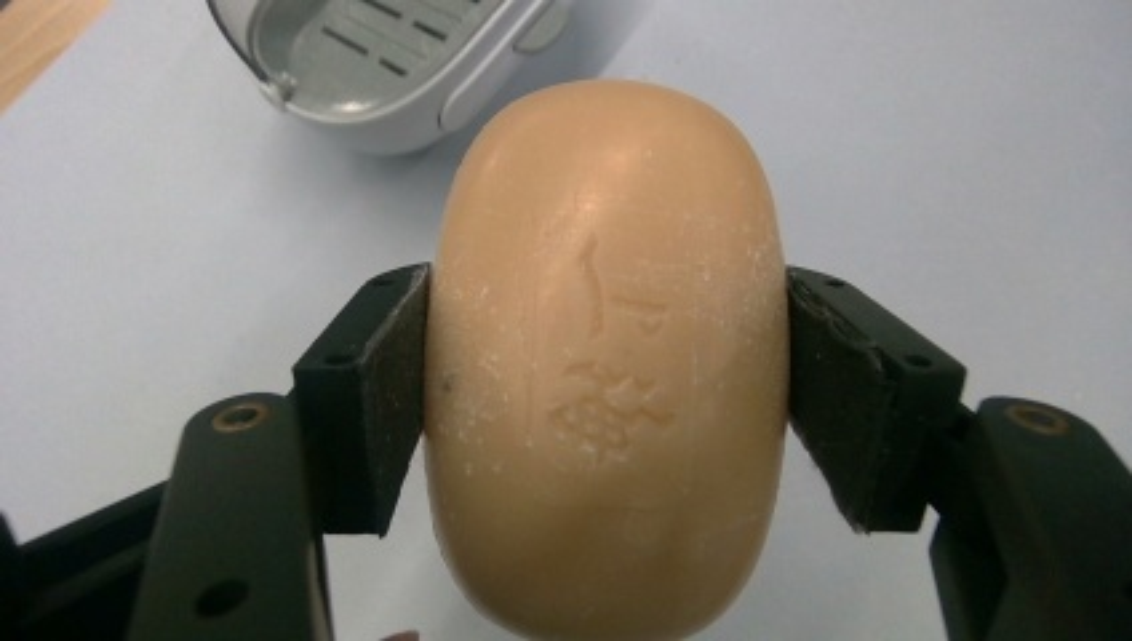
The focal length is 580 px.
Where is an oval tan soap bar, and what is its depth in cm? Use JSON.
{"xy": [607, 348], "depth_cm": 7.6}
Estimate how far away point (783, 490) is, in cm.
18.8
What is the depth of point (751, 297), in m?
0.082
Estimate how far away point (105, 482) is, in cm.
19.8
